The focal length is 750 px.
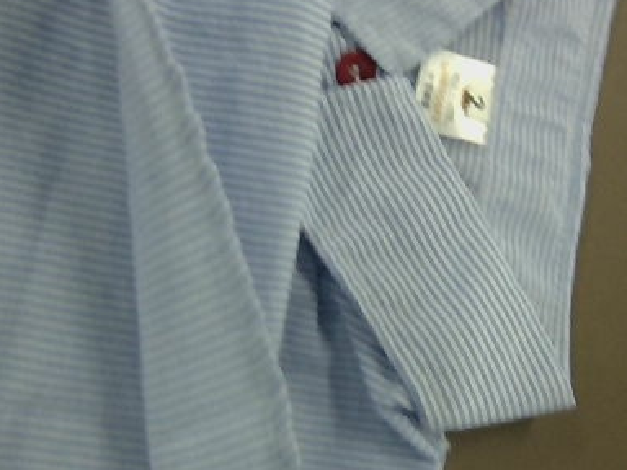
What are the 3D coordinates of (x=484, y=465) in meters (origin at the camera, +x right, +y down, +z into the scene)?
(0.050, 0.068, 0.222)

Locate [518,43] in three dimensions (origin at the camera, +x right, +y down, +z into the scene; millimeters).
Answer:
(64, -60, 235)

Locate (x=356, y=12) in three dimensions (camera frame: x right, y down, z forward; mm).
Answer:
(13, -65, 221)

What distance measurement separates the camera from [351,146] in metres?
0.215

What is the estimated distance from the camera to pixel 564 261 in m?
0.233

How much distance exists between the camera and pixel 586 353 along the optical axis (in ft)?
0.767

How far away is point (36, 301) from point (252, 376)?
5.6 cm

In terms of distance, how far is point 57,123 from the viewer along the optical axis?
19.3 centimetres

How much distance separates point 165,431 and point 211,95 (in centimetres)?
8.6

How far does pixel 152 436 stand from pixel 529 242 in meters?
0.124

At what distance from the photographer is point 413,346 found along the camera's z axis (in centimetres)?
20.6

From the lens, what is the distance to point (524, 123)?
234 millimetres

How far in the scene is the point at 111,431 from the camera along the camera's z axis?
187mm

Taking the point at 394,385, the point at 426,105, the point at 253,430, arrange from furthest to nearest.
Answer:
the point at 426,105 → the point at 394,385 → the point at 253,430

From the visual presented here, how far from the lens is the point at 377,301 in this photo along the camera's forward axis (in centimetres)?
20.8

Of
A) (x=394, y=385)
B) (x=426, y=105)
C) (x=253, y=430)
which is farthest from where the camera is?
(x=426, y=105)

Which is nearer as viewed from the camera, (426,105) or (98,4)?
(98,4)

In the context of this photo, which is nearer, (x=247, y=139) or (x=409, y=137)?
(x=247, y=139)

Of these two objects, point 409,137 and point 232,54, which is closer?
point 232,54

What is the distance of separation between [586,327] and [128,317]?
14.0 cm

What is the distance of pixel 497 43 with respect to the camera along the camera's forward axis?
0.234 m

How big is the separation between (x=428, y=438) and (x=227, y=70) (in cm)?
11.6

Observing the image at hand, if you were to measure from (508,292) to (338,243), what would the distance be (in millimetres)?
52
